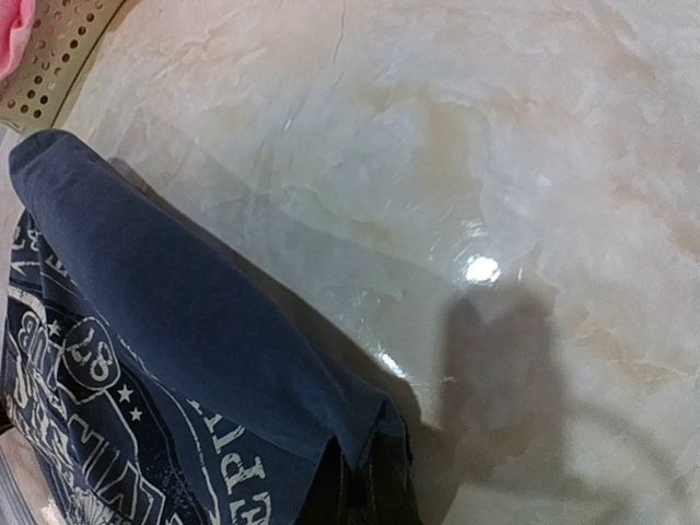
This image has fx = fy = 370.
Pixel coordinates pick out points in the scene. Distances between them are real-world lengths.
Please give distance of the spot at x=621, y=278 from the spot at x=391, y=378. 90 mm
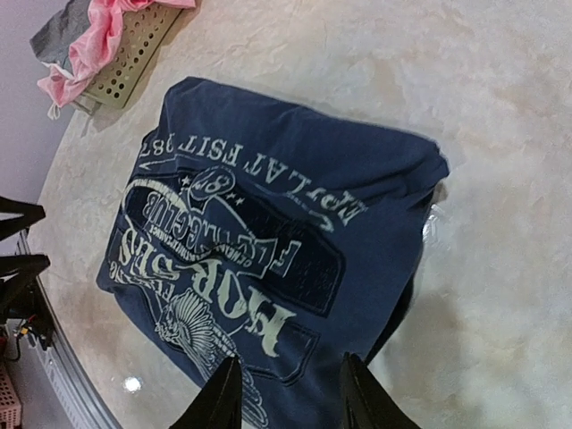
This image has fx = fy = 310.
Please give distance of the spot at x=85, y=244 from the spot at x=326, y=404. 386 mm
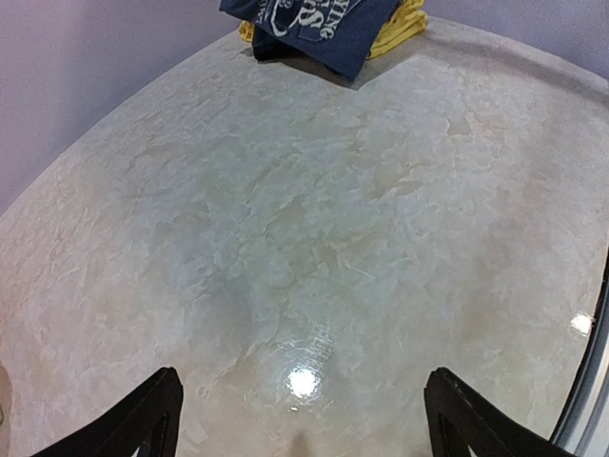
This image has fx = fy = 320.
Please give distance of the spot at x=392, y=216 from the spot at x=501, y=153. 146 mm
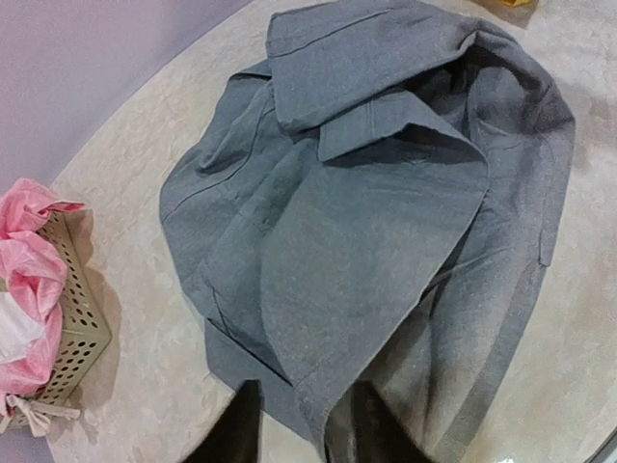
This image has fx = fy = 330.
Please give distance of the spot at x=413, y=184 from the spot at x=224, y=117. 231 mm
